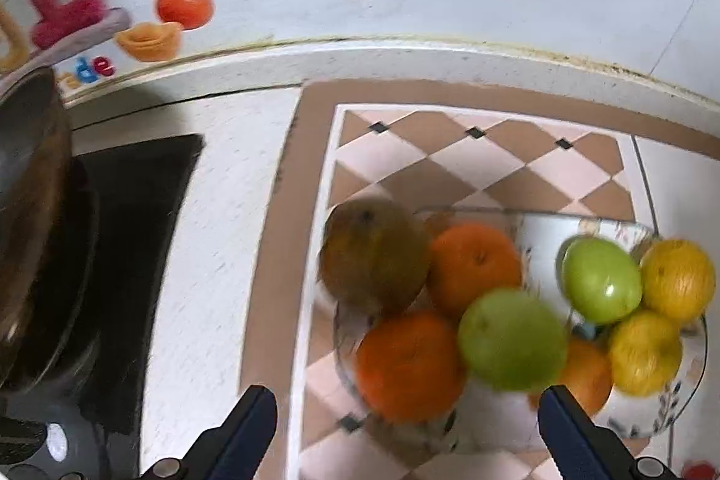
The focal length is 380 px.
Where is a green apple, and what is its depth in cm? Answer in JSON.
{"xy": [511, 339], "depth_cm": 16.7}
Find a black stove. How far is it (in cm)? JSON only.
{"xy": [91, 393], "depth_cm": 23.4}
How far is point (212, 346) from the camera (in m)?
0.254
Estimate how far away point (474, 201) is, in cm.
28.6
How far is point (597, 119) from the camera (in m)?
0.313
